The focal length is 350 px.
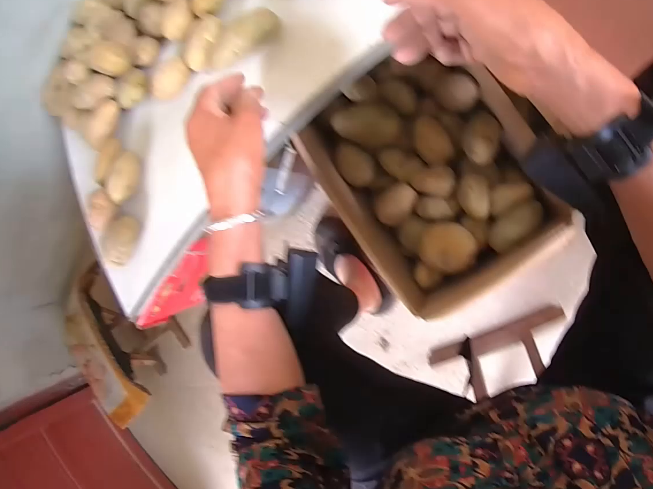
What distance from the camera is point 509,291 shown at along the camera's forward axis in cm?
64.0

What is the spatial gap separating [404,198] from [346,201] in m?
0.09

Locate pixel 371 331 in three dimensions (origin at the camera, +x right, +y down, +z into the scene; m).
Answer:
(0.095, 0.192, 0.764)

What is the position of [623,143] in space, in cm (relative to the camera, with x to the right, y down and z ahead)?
(16.3, -5.9, 14.0)

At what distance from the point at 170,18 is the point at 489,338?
2.689 feet

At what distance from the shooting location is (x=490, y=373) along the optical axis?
25.88 inches

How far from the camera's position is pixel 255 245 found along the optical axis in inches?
11.02

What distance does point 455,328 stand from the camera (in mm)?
693

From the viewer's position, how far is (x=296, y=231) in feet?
2.60

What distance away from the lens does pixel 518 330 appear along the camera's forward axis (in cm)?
64.7

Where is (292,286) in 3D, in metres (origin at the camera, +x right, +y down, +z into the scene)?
(-0.031, 0.037, 0.315)

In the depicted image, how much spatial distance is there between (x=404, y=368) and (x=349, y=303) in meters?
0.30

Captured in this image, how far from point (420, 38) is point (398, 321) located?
620mm

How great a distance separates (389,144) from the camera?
0.52 m

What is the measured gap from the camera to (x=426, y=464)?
9.18 inches

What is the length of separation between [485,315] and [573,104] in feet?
1.94

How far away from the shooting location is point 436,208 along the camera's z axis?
0.52m
